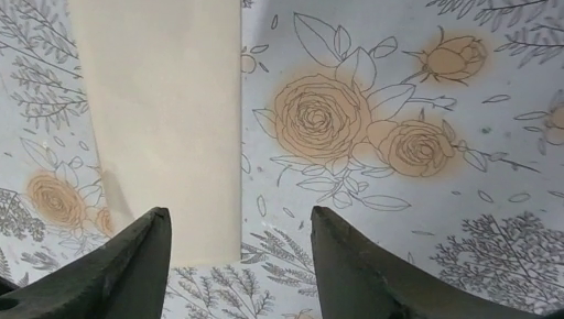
**camera to the point at [83, 264] longer than camera to the letter seen at [150, 55]?**
No

**Please tell me the depth of the point at [322, 211] as seen from the camera. Tell me briefly.**
Maybe 147 millimetres.

**What's the camera's distance to the point at [97, 59]? Tell me briefly.**
178 millimetres.

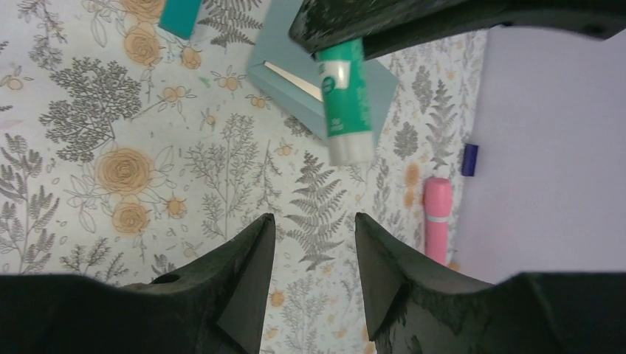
**camera to the envelope seen at [384, 81] longer than camera to the letter seen at [293, 78]?**
Yes

**Please tell me the depth of the point at [429, 57] as seen from the camera. Tell me briefly.**
Maybe 510 millimetres.

**What's the camera's distance to the point at [573, 196]? Tell me briefly.**
510 millimetres.

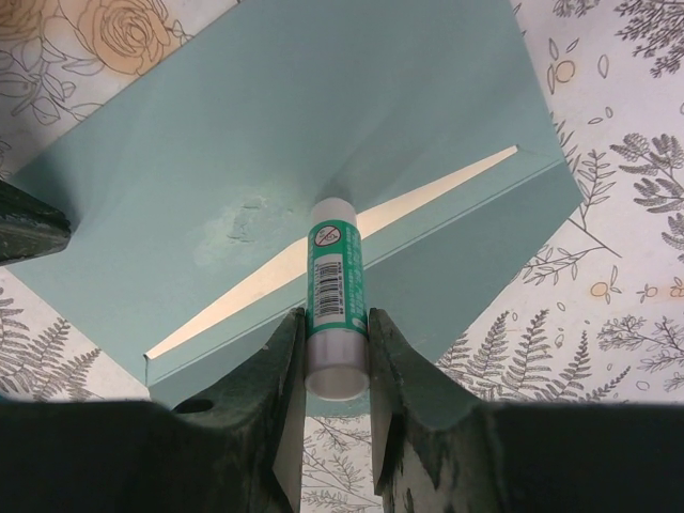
**camera to the letter seen at [252, 291] longer than camera to the green-and-white glue stick seen at [333, 273]?**
Yes

**Please tell me the depth of the point at [583, 345] as seen from the camera. Tell me briefly.**
Maybe 240 millimetres.

**What's the camera's distance to the point at [578, 301]? Tell me briefly.**
224 millimetres.

